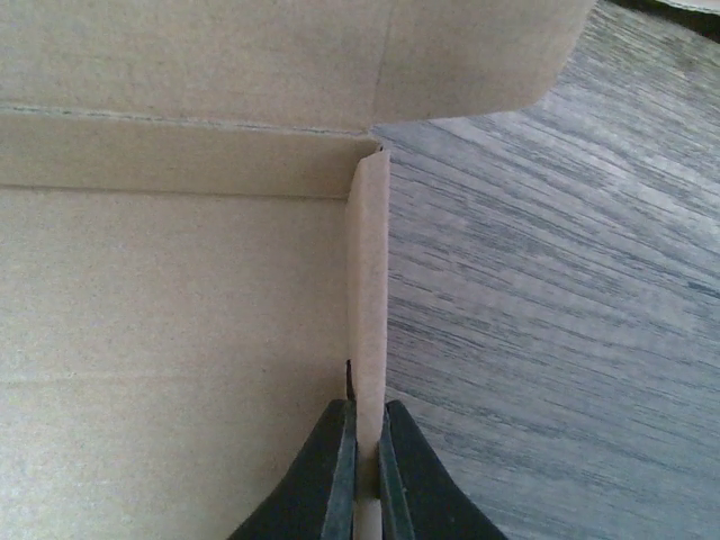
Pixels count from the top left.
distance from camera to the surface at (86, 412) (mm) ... 94
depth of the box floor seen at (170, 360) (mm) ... 97
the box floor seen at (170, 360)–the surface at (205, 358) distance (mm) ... 8
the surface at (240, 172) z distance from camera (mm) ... 100
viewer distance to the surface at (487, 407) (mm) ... 112
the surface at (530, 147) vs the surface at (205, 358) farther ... surface at (530, 147)
